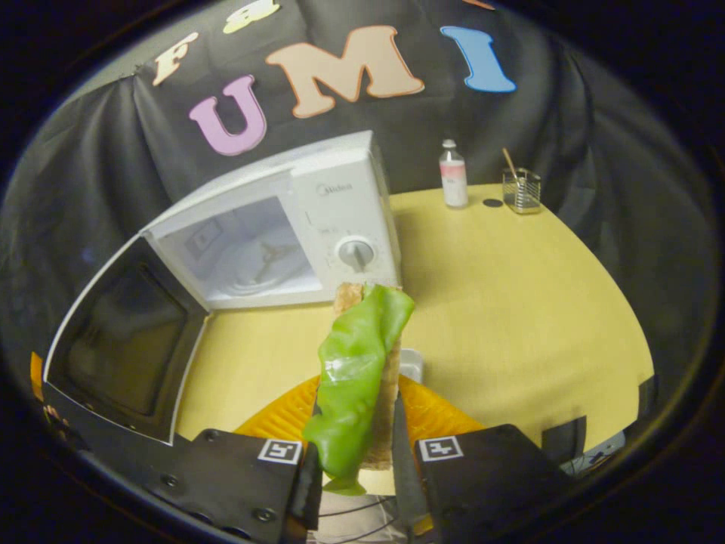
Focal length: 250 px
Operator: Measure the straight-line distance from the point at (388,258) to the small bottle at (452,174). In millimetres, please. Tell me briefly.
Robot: That's roughly 358 mm.
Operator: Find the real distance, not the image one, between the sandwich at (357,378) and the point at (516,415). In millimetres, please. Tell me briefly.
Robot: That's roughly 228 mm.
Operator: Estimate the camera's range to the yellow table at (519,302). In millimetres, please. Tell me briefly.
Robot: Roughly 300 mm.
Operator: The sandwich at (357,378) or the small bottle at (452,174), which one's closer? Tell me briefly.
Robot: the sandwich
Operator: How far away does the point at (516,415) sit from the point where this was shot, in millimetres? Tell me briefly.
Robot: Approximately 179 mm.
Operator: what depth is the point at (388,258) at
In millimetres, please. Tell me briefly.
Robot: 287 mm, roughly.
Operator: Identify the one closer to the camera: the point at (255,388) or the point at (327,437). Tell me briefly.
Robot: Pretty sure it's the point at (327,437).
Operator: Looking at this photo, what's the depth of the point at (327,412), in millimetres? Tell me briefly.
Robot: I'd say 84 mm.
